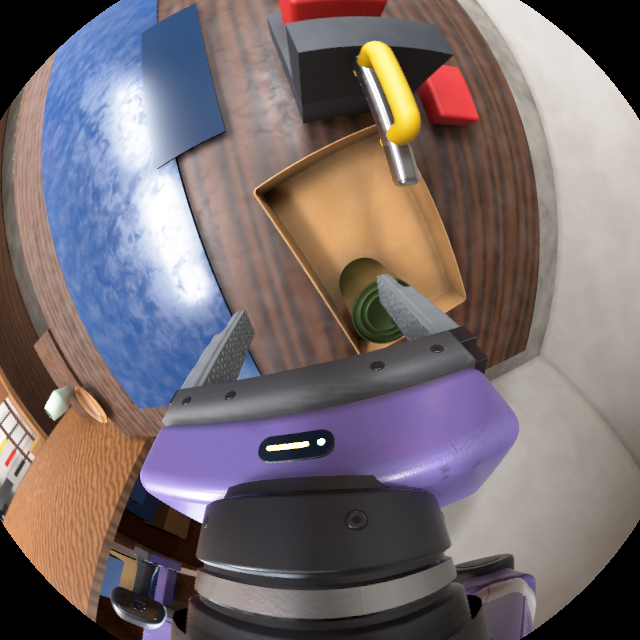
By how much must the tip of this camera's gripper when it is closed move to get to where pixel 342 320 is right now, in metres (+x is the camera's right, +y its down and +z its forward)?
(0.045, 0.013, 0.205)

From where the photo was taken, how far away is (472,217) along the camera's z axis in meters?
0.335

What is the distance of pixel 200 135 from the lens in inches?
9.72

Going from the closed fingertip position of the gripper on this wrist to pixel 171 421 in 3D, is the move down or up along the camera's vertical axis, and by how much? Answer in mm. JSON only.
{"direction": "down", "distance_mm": 48}

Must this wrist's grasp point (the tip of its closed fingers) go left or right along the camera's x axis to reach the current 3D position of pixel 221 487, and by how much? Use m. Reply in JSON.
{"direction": "left", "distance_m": 0.017}

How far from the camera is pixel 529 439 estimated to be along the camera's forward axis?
3.285 ft

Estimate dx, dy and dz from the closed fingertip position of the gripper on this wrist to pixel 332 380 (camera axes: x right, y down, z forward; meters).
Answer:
(0.010, 0.030, -0.118)

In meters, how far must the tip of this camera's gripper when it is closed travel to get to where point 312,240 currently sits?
0.202

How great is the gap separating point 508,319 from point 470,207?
1.012 ft

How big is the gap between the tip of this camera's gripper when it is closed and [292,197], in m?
0.226

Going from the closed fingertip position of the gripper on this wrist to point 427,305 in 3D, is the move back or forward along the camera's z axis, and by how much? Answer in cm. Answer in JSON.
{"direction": "back", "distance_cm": 7.2}

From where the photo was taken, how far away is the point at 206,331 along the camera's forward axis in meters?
0.407

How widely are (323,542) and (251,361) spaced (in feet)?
1.457

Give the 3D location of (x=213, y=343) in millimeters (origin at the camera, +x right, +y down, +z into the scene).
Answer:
(-71, 16, 139)

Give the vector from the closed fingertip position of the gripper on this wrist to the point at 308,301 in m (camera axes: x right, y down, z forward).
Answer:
(-0.014, -0.021, 0.215)

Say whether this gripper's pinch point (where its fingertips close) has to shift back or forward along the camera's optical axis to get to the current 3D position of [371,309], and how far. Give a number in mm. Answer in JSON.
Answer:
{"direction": "forward", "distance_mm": 84}

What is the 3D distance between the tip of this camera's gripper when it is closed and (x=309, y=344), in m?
0.261

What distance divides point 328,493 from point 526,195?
24.34 inches

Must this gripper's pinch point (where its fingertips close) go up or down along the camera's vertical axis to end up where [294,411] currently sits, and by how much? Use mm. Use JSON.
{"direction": "down", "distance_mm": 38}

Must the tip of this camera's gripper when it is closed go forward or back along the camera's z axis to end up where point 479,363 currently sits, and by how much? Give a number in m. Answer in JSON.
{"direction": "back", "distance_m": 0.116}
